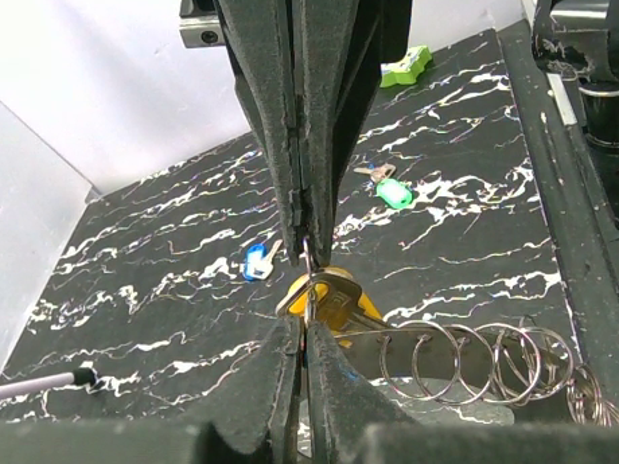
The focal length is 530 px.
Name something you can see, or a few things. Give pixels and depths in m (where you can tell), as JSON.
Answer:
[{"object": "keyring", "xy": [482, 363]}, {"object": "orange key", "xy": [327, 300], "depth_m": 0.147}, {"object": "blue key", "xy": [256, 260], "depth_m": 0.571}]

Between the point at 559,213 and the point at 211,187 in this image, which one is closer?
the point at 559,213

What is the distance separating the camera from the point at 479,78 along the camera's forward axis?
0.58 m

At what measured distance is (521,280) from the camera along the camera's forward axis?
39.6cm

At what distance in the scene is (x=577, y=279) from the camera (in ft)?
1.25

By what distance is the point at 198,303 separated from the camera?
0.58m

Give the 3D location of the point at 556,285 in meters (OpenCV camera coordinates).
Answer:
(0.179, 0.039, 0.378)

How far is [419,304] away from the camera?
0.43 metres

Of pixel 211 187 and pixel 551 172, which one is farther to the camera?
pixel 211 187

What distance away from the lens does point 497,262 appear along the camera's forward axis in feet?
1.37

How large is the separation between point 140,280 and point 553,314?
1.621 feet

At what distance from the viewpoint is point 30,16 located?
718 mm

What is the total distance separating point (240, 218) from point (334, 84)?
20.42 inches

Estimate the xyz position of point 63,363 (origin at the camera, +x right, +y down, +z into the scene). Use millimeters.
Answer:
(-303, 163, 638)

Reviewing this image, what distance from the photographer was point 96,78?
780 mm

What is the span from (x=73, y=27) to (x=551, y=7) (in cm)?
61.1

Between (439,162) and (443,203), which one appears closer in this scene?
(443,203)

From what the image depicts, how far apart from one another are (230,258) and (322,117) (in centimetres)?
47.6
